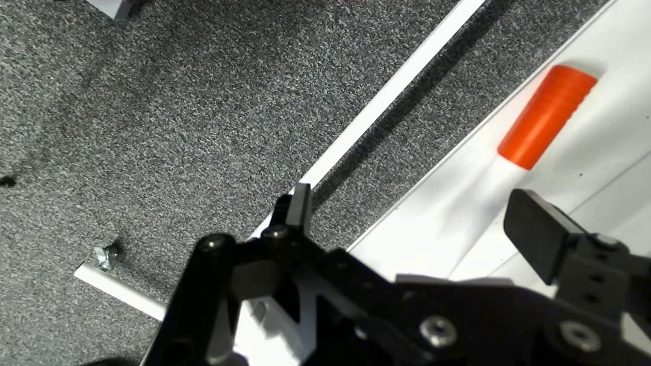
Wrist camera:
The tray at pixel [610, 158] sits 16.9cm from the camera.
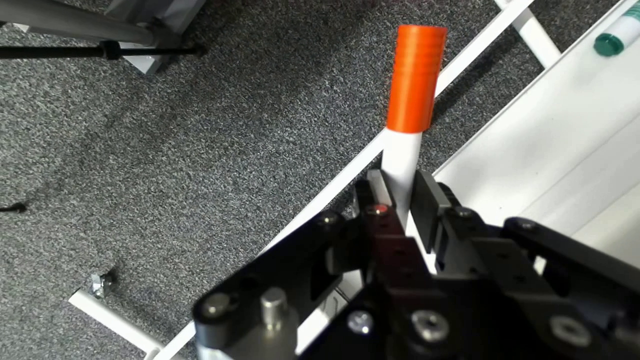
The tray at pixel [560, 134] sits 25.0cm from the camera.
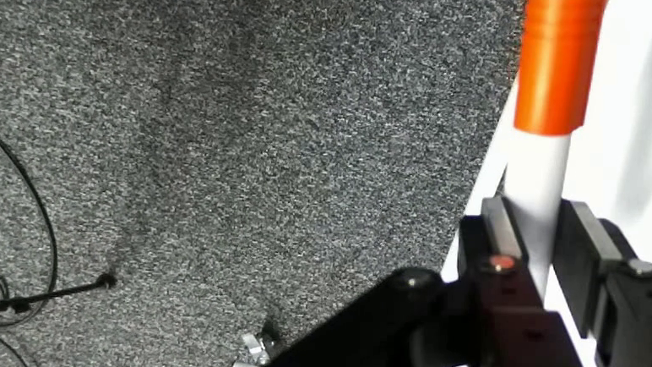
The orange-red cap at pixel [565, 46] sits 14.5cm from the camera.
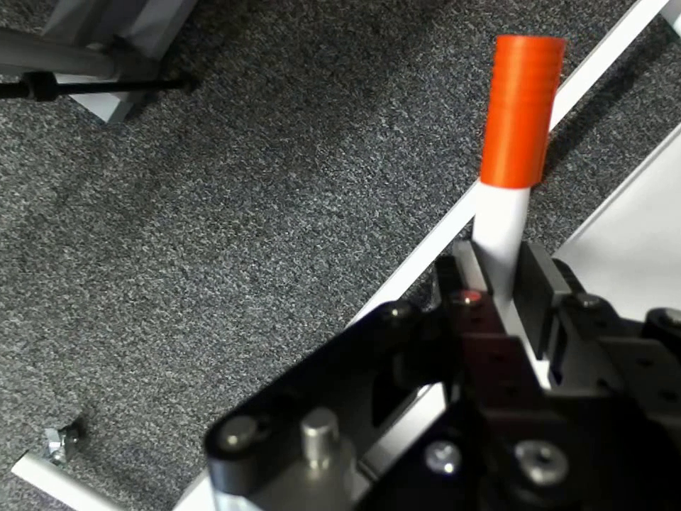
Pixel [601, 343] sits 10.2cm from the camera.
